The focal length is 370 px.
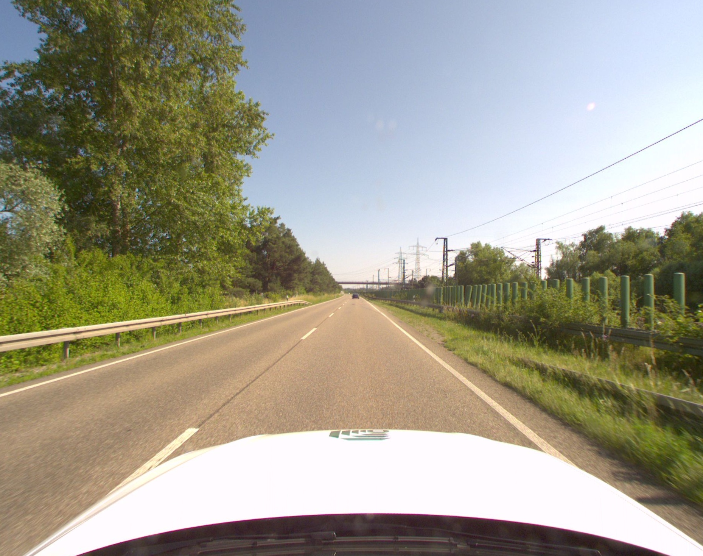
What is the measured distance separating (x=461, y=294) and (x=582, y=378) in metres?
15.8

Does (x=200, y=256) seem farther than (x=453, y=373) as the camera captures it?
Yes

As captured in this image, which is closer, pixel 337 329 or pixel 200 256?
pixel 337 329

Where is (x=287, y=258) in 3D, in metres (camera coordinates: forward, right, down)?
(68.99, -12.06, -3.57)

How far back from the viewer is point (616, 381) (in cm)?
447

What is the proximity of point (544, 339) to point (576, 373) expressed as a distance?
6.03 metres

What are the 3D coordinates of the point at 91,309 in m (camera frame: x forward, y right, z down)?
(12.27, -8.68, 1.04)

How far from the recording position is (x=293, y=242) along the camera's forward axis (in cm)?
7618

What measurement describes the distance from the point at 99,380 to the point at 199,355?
2650mm

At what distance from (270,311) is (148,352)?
21092 millimetres

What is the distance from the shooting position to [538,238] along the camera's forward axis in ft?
169

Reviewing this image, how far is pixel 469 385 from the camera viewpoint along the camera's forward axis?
19.4ft

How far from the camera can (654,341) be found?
736 cm

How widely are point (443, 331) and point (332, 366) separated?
738 centimetres

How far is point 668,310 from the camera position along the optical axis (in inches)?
280

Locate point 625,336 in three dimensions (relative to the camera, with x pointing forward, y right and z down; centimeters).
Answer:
(813, 613, 130)

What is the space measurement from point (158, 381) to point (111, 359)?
3293 mm

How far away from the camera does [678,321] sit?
6.64 meters

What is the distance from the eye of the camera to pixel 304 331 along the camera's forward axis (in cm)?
1465

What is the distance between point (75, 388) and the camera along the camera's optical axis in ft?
20.0

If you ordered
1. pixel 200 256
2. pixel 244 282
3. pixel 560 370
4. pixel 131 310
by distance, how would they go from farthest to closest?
pixel 244 282 → pixel 200 256 → pixel 131 310 → pixel 560 370

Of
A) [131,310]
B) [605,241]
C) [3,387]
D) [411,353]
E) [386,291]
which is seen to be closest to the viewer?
[3,387]

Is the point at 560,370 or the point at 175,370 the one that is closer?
the point at 560,370
